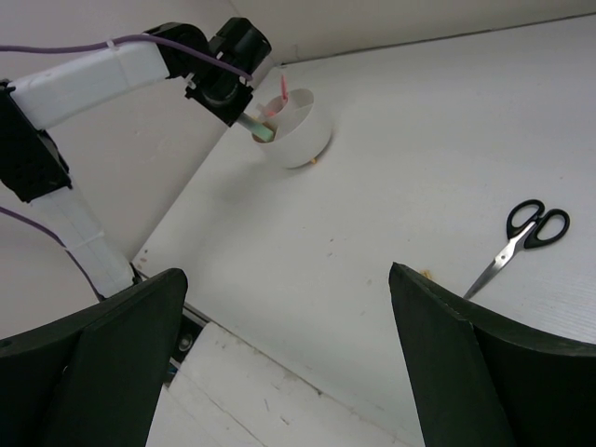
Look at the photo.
Compute the depth of the point at (155, 351) in camera coordinates. In centimeters, please. Tell me briefly.

Depth: 11.8 cm.

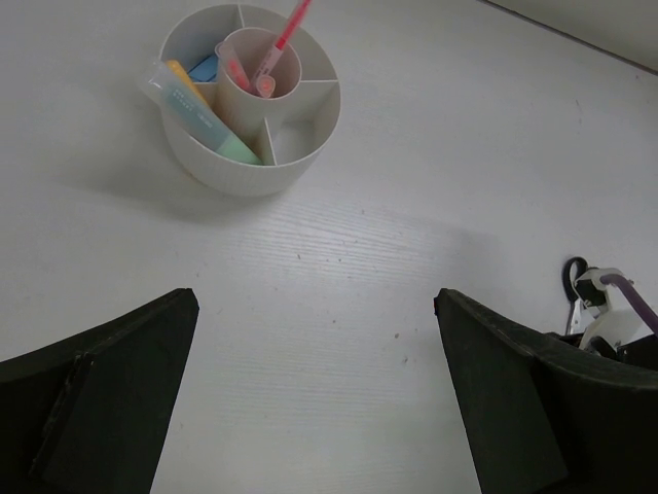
Compute the depth of the point at (145, 350) in camera coordinates. In centimeters, please. Tell me briefly.

Depth: 11.0 cm.

